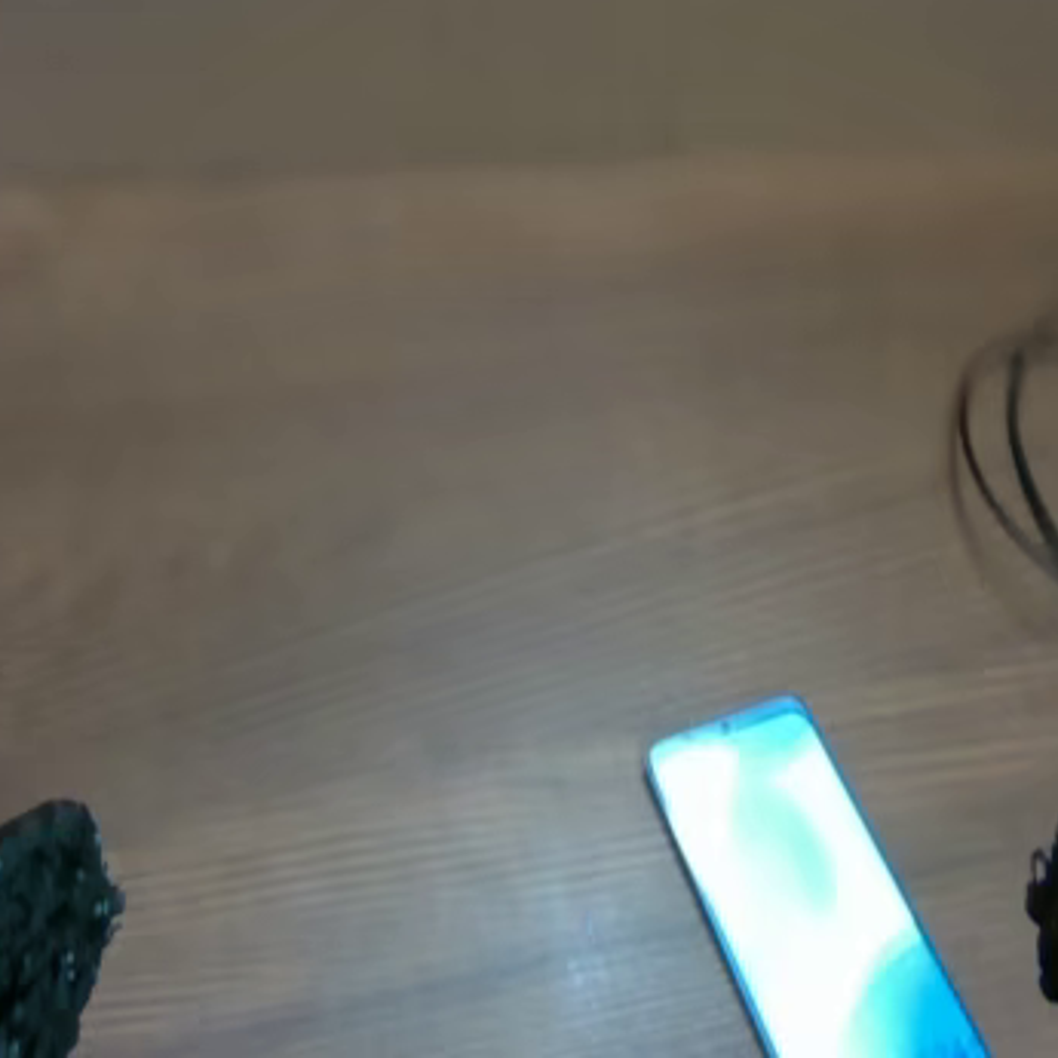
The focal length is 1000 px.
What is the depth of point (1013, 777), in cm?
42.7
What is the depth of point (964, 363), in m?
0.566
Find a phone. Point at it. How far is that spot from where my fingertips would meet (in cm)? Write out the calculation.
Where the fingertips would meet: at (584, 860), depth ≈ 9.5 cm
Phone: at (832, 964), depth ≈ 36.8 cm
Forward = object depth - fingertip depth = 36.8 - 9.5 = 27.3 cm
Right of the fingertips ≈ 8.9 cm
Down from the fingertips ≈ 13.6 cm
Distance = sqrt(forward^2 + right^2 + down^2) = sqrt(27.3^2 + 8.9^2 + 13.6^2) = 31.8 cm
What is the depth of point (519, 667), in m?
0.425
